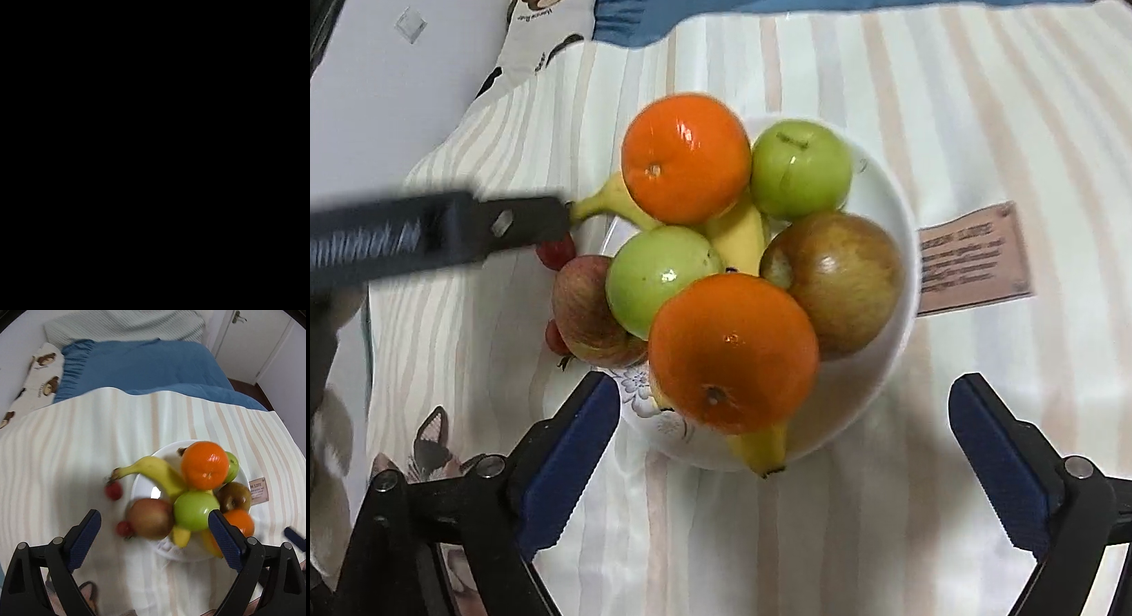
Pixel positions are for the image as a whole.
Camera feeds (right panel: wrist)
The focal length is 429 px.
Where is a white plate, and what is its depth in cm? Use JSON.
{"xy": [890, 217], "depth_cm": 20.0}
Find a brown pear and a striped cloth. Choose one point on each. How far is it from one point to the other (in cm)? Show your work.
Brown pear: at (841, 283), depth ≈ 16.5 cm
Striped cloth: at (1096, 203), depth ≈ 16.7 cm
Difference across the image ≈ 13.6 cm
Depth difference = 16.7 − 16.5 = 0.2 cm
Distance = √(difference across the image² + depth difference²) = √(13.6² + 0.2²) = 13.6 cm
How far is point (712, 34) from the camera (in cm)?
28.7
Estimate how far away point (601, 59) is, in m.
0.296
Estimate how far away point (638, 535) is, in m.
0.199
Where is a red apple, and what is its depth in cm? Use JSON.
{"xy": [586, 310], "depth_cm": 20.2}
